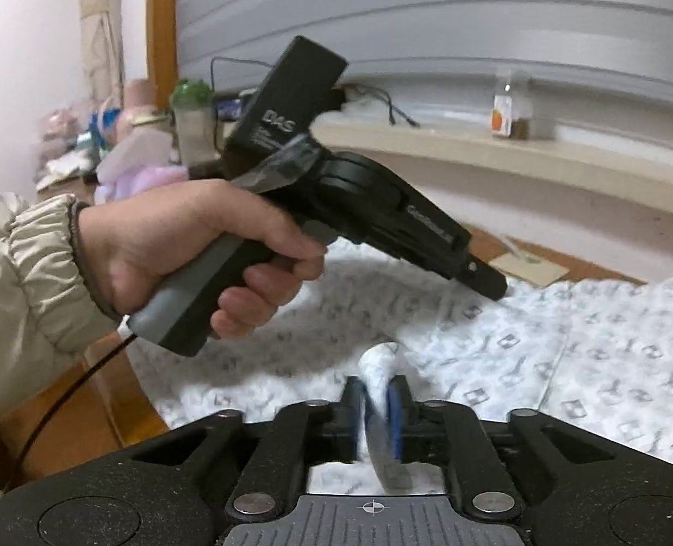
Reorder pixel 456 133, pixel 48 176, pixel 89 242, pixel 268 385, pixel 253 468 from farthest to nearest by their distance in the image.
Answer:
pixel 48 176, pixel 456 133, pixel 268 385, pixel 89 242, pixel 253 468

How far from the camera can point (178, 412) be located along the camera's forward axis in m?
0.236

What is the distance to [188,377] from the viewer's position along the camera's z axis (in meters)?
0.262

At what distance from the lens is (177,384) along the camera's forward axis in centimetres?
25.8

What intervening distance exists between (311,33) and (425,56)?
259mm

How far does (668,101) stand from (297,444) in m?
0.445

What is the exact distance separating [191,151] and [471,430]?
823mm

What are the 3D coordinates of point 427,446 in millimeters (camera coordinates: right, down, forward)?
(19, 38, 81)

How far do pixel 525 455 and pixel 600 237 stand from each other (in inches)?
14.00

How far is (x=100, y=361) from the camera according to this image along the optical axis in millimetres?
283

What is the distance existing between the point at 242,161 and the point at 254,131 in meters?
0.017

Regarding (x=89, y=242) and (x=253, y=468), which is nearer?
(x=253, y=468)

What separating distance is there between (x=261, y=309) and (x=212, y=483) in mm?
165

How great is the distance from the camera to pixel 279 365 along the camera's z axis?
0.854ft

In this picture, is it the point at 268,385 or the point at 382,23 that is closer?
the point at 268,385

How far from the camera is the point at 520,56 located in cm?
38.9

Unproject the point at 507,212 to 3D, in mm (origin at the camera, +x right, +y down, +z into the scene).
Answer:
(182, -67, 410)

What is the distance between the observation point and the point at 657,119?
1.018ft

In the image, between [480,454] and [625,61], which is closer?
[480,454]

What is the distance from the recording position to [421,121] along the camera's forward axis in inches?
21.34

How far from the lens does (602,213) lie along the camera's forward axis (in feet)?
1.082

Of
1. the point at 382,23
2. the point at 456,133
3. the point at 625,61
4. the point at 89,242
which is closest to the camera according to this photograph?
the point at 89,242

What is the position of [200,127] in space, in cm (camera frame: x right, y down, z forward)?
(-28.1, -29.4, 76.5)
